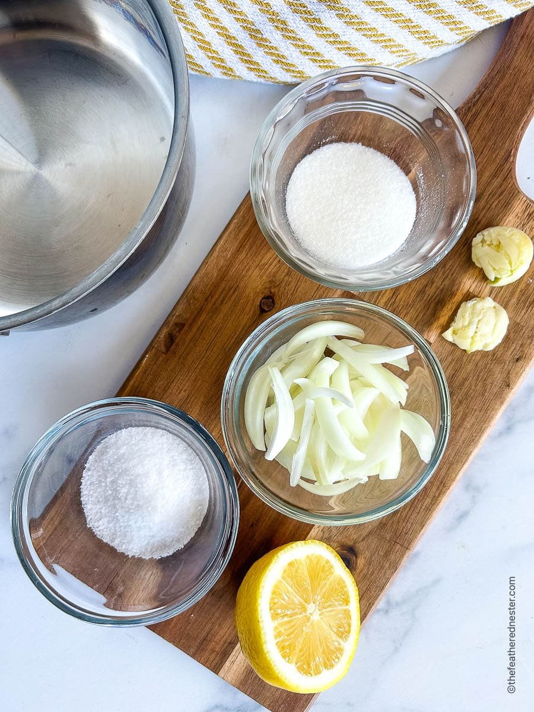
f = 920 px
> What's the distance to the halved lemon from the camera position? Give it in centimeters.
44.3
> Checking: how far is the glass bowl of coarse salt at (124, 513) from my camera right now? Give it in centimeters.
45.4
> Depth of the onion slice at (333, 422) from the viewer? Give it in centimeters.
41.7
